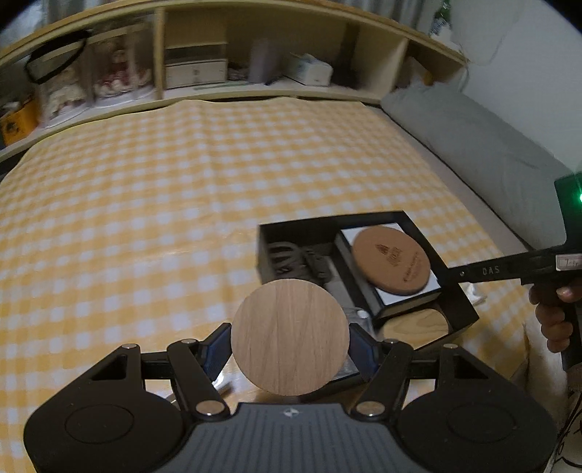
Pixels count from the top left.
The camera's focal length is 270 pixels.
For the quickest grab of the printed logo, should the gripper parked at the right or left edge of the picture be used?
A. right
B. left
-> A
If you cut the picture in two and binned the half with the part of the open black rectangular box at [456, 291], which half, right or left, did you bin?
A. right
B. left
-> A
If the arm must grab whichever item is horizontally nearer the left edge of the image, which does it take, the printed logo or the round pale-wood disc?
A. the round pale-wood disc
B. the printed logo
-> A
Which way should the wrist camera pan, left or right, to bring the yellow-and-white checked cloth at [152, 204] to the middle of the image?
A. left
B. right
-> A
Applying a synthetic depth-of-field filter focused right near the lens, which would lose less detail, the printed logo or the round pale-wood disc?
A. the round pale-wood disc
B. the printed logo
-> A
